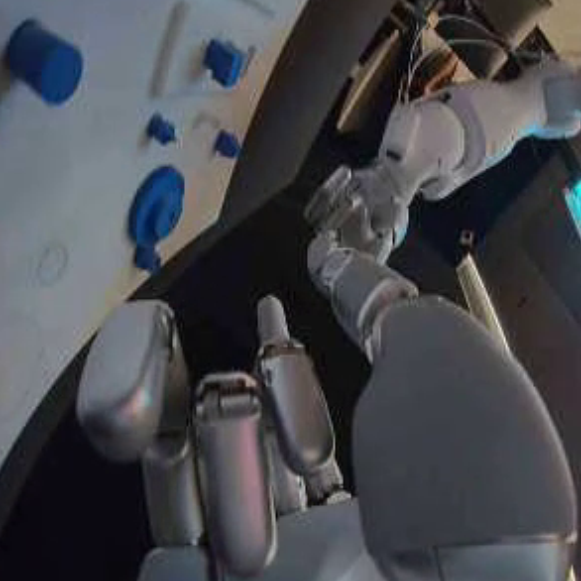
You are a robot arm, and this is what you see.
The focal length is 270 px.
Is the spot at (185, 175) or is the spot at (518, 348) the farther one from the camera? spot at (518, 348)
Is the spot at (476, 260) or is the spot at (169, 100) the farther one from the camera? spot at (476, 260)
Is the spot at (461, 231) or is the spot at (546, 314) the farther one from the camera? spot at (461, 231)
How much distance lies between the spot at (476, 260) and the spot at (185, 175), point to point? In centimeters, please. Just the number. 313
